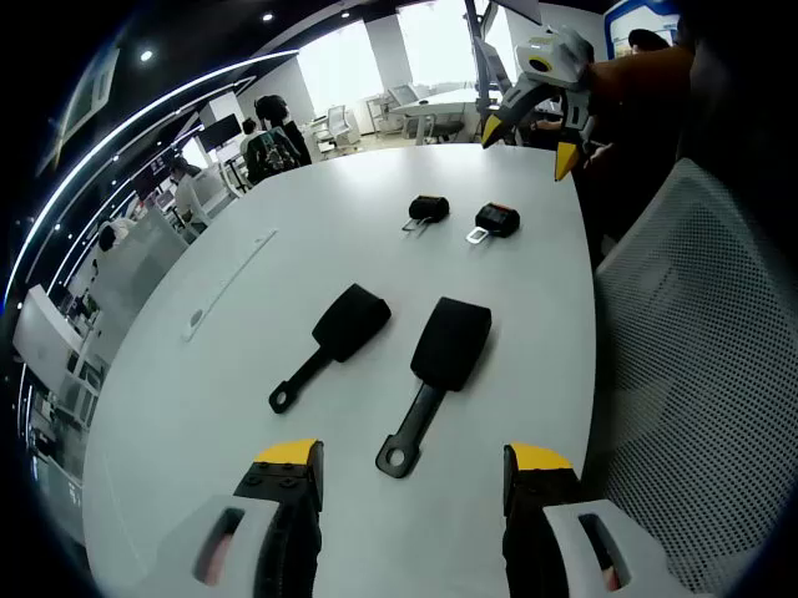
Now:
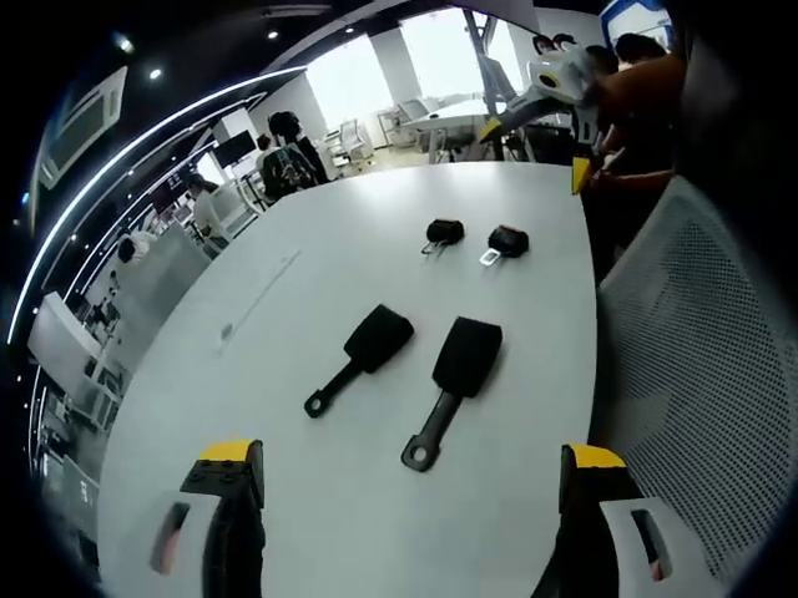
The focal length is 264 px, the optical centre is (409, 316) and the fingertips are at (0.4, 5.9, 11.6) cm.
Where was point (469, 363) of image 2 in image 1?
[454, 351]
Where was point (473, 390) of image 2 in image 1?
[458, 382]
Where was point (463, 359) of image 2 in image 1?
[447, 347]
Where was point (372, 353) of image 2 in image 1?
[343, 339]
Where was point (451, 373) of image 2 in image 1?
[433, 362]
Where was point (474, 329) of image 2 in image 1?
[460, 312]
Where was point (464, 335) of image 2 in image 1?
[448, 319]
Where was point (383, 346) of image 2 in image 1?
[356, 332]
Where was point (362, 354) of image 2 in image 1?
[332, 340]
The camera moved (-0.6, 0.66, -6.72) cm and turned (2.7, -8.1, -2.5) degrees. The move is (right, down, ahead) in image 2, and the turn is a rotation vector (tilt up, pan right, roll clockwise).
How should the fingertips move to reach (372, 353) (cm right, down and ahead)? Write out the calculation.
Match in image 1: (343, 339)
Lens distortion: too large to triangulate
Depth by eye ≈ 28.6 cm
Right of the camera = (x - centre x) · depth / focal length = (372 - 409) · 28.6 / 264 = -4.0 cm
Down from the camera = (y - centre y) · depth / focal length = (353 - 316) · 28.6 / 264 = 4.0 cm
Offset = (right, down, depth) - fingertips = (-4.0, 4.0, 28.6) - (0.4, 5.9, 11.6) = (-4.4, -1.9, 17.0) cm
Would closing now pinch that exact spot? no
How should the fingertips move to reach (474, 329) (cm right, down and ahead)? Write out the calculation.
Match in image 1: (460, 312)
Lens distortion: too large to triangulate
Depth by eye ≈ 25.3 cm
Right of the camera = (x - centre x) · depth / focal length = (474 - 409) · 25.3 / 264 = 6.2 cm
Down from the camera = (y - centre y) · depth / focal length = (329 - 316) · 25.3 / 264 = 1.2 cm
Offset = (right, down, depth) - fingertips = (6.2, 1.2, 25.3) - (0.4, 5.9, 11.6) = (5.8, -4.7, 13.7) cm
Would closing now pinch that exact spot? no
